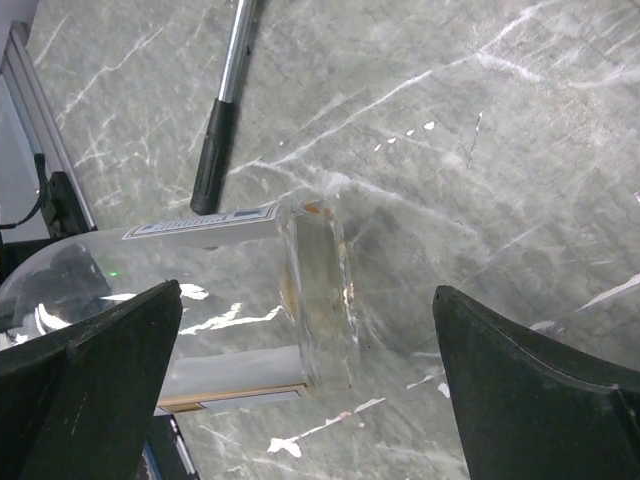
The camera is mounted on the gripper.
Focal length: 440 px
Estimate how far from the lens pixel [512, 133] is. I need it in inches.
around 7.1 inches
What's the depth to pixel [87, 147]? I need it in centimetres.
around 42.5 centimetres
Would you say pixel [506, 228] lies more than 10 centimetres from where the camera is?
yes
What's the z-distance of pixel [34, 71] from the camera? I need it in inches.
around 19.2 inches
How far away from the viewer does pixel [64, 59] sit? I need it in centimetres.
around 43.5 centimetres
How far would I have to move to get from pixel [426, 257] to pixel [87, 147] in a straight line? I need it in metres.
around 0.366 metres
